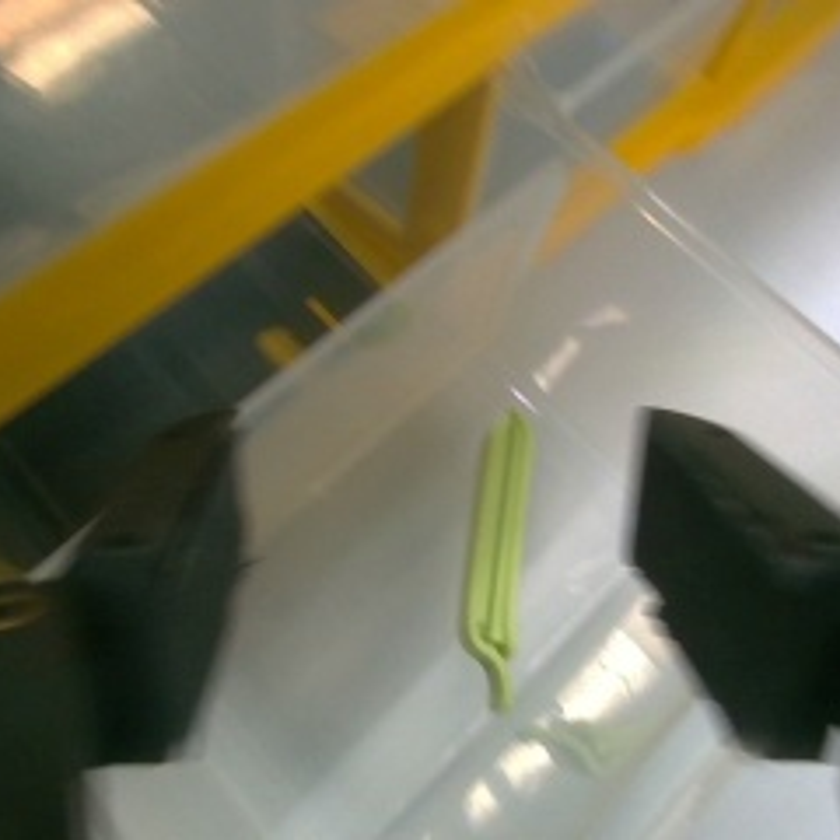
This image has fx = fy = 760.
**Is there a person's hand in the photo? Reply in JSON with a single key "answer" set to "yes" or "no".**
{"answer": "no"}

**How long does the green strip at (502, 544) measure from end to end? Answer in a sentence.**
I'd say 6.2 cm.

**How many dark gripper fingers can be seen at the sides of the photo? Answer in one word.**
Two

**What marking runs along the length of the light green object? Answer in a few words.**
Lengthwise grooves

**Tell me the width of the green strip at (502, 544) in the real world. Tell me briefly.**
Something like 1.4 cm.

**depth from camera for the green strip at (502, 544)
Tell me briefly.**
Around 17.4 cm.

